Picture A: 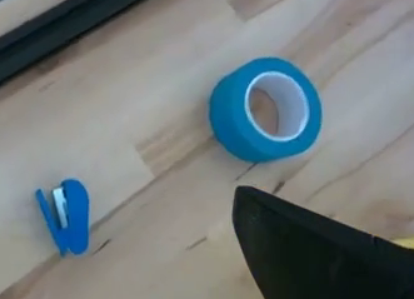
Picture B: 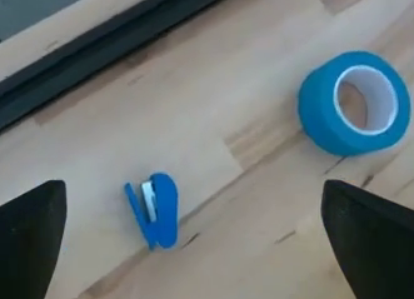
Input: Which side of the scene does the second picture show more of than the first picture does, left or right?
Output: Left.
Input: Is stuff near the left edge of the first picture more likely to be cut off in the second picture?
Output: No.
